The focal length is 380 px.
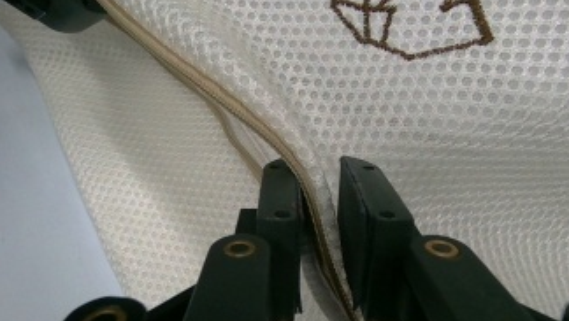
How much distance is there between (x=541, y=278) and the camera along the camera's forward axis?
131 millimetres

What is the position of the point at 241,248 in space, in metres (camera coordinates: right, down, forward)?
(-0.008, 0.017, 0.072)

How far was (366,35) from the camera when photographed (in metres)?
0.140

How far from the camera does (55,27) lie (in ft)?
0.420

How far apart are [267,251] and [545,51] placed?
0.118 metres

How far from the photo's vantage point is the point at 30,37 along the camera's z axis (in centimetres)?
20.5

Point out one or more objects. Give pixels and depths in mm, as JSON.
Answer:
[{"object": "bag", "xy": [531, 141], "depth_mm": 137}]

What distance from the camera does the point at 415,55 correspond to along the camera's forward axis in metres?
0.137

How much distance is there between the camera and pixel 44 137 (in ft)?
0.625

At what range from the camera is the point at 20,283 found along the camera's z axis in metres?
0.162

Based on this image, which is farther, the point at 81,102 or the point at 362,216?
the point at 81,102

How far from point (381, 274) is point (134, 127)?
0.150m

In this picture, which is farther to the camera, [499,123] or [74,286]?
[74,286]

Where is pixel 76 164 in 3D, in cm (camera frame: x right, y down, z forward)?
(-9.9, 0.2, 18.2)

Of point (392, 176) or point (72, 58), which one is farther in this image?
point (72, 58)

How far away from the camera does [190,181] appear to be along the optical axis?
0.565ft

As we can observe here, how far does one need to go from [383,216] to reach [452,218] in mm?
85

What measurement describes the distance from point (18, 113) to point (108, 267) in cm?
10.0
